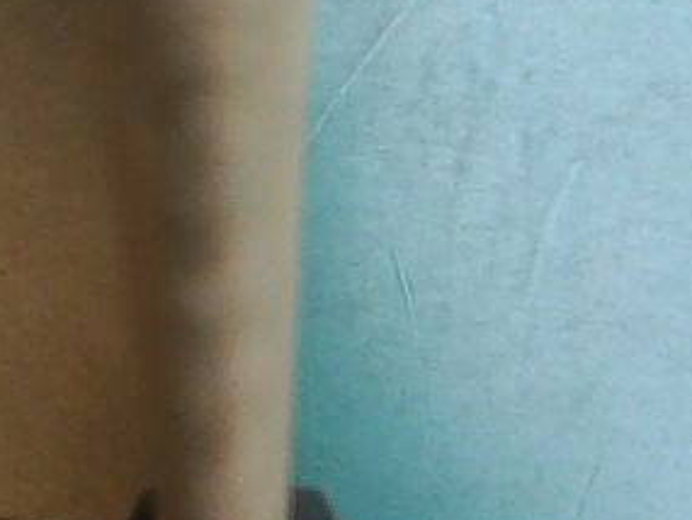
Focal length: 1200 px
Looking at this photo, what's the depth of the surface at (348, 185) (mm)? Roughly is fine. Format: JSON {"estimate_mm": 222}
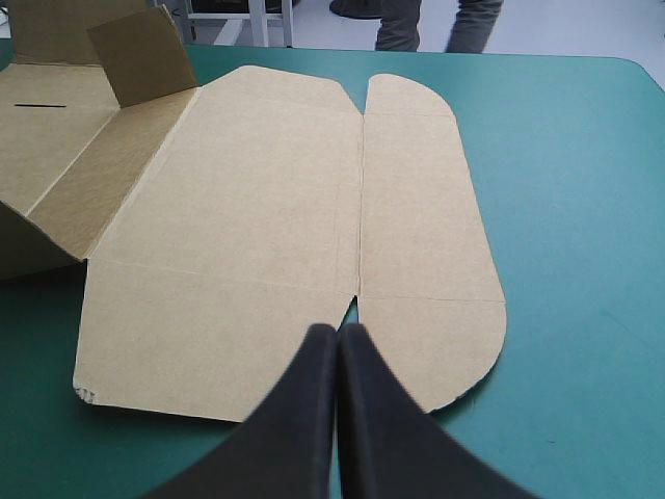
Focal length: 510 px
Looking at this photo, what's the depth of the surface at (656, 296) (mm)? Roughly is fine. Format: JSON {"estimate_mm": 357}
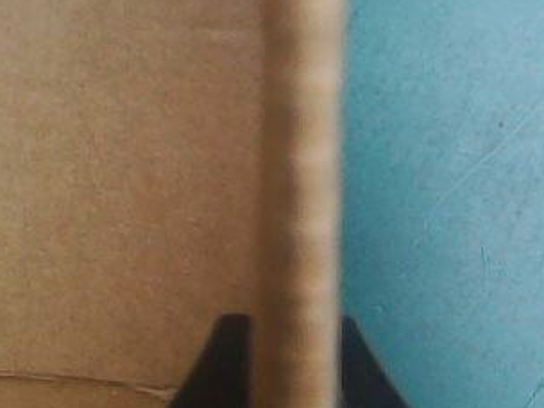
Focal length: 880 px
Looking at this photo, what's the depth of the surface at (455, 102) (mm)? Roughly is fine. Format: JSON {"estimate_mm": 379}
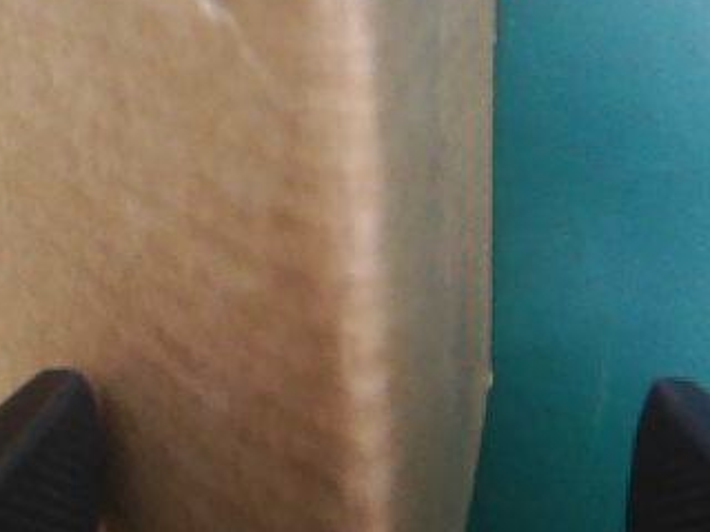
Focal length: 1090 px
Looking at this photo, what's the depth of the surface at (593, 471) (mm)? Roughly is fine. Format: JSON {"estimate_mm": 202}
